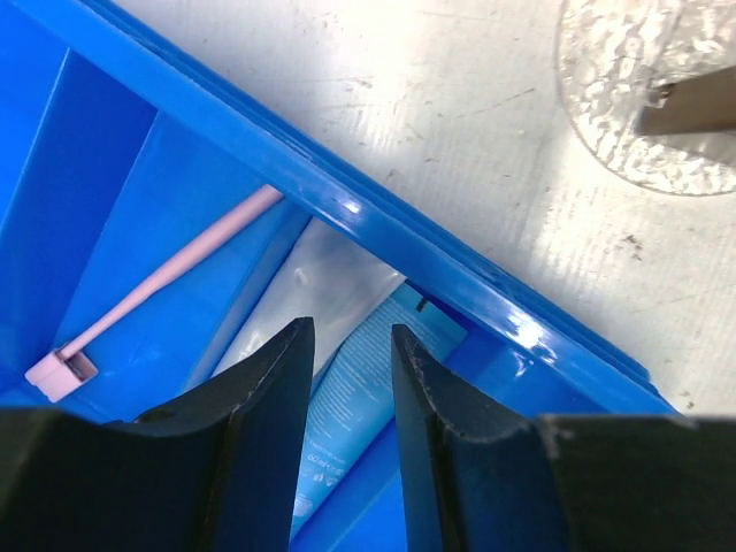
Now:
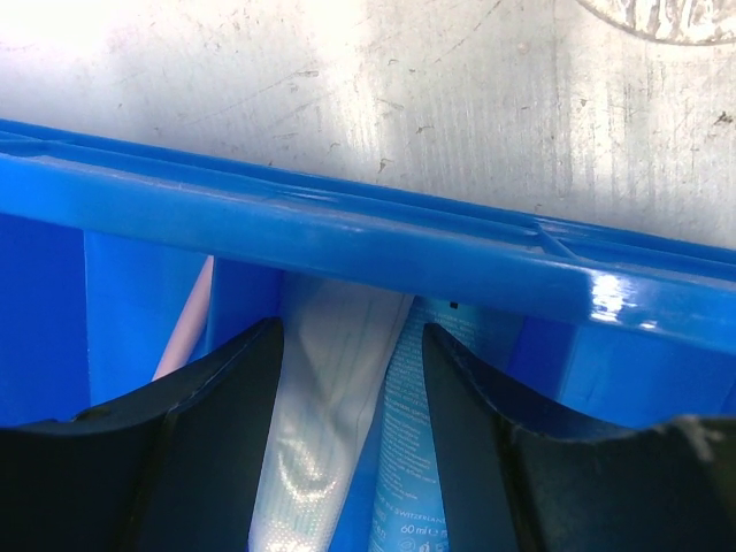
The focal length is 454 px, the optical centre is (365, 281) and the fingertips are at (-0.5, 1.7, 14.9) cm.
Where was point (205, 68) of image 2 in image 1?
[287, 43]
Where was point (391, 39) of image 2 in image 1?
[434, 86]
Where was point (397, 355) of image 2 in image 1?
[361, 328]
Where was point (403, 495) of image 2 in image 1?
[321, 431]
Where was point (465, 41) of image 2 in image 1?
[484, 111]
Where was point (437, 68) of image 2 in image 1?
[458, 121]
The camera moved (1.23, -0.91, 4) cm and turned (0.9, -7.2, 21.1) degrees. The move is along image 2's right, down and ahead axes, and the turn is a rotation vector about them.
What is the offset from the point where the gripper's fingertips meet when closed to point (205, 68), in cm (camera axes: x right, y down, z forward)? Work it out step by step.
Match in image 1: (287, 43)
Lens distortion: small
Corrected for the turn = (287, 43) rotated by (-0.9, 7.2, -21.1) degrees = (268, 90)
Shift in x = 268 − 205 = 63 px
Pixels from centre = 268 − 365 = -97 px
Depth = (focal length × move right − pixels from centre × move ahead) / shift = (454 × 1.23 − (-97) × 4) / 63 = (558.42 − (-388)) / 63 = 946.42 / 63 = 15.0 cm
Right of the camera = (x − centre x) × depth / focal length = (205 − 365) × 15.0 / 454 = -5.3 cm
Down from the camera = (y − centre y) × depth / focal length = (68 − 281) × 15.0 / 454 = -7.0 cm
From the fingertips = (right, down, depth) − fingertips = (-5.3, -7.0, 15.0) − (-0.5, 1.7, 14.9) = (-4.8, -8.7, 0.1) cm
Between the fingers? no
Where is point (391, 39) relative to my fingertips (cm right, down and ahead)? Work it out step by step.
Match in image 1: (434, 86)
Lens distortion: small
Corrected for the turn = (434, 86) rotated by (-0.9, 7.2, -21.1) degrees = (416, 69)
Shift in y = 69 − 39 = 30 px
Pixels from centre = 69 − 281 = -212 px
Depth = (focal length × move down − pixels from centre × move ahead) / shift = (454 × (-0.91) − (-212) × 4) / 30 = (-413.14 − (-848)) / 30 = 434.86 / 30 = 14.5 cm
Right of the camera = (x − centre x) × depth / focal length = (391 − 365) × 14.5 / 454 = 0.8 cm
Down from the camera = (y − centre y) × depth / focal length = (39 − 281) × 14.5 / 454 = -7.7 cm
From the fingertips = (right, down, depth) − fingertips = (0.8, -7.7, 14.5) − (-0.5, 1.7, 14.9) = (1.3, -9.4, -0.4) cm
Between the fingers? no
